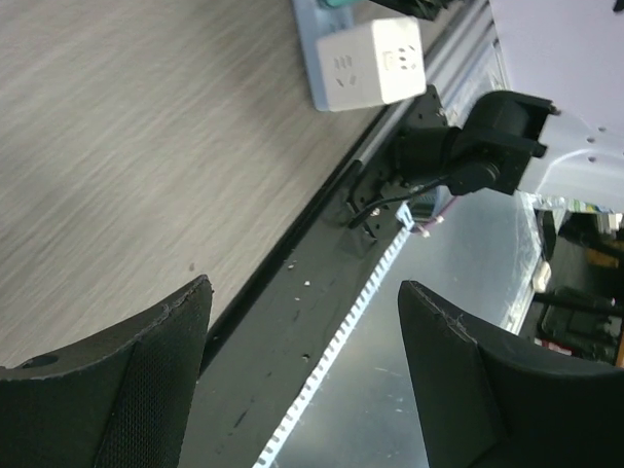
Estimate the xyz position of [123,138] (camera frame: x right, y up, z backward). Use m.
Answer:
(-0.120, 0.061, -0.256)

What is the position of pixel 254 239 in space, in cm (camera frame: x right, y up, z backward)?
(-4.8, -0.4, -33.6)

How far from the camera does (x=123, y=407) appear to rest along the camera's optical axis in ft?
0.257

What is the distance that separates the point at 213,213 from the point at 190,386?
19.8cm

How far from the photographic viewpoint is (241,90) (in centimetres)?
31.2

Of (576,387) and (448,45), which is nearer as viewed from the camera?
(576,387)

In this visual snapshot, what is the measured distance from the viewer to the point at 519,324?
0.814 meters

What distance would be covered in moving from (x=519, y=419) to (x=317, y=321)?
337mm

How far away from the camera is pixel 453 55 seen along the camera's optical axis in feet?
1.735

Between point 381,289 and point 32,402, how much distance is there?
43.3cm

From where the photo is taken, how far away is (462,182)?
14.79 inches

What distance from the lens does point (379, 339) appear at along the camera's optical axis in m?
0.476

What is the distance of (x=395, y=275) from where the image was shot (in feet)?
1.584

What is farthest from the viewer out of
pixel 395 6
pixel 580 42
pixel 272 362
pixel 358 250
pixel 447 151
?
pixel 580 42

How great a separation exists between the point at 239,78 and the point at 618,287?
5.163m

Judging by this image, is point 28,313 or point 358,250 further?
point 358,250

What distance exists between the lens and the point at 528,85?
2.112 ft

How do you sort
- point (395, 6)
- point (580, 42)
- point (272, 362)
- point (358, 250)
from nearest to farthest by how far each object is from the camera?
1. point (395, 6)
2. point (272, 362)
3. point (358, 250)
4. point (580, 42)

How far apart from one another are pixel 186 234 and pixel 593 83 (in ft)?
2.046

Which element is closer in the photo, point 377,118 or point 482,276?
point 377,118

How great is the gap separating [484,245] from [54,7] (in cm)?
62.4

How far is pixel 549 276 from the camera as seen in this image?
2.803ft

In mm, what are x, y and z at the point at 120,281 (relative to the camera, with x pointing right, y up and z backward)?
(-125, -31, -265)
